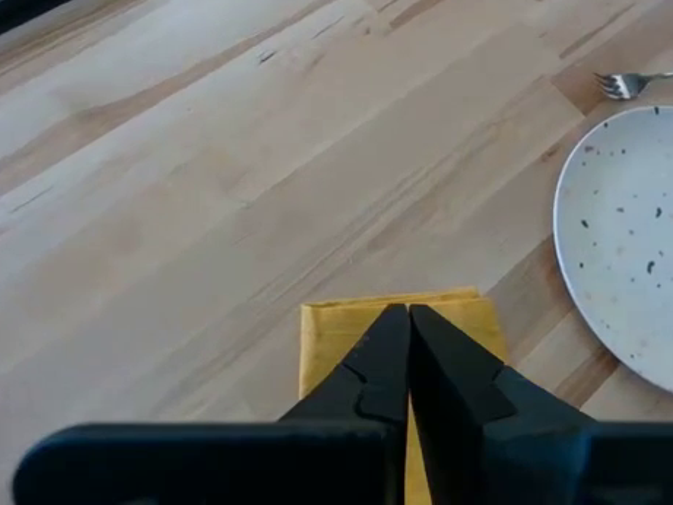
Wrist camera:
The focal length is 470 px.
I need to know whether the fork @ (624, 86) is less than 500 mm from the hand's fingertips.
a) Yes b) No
a
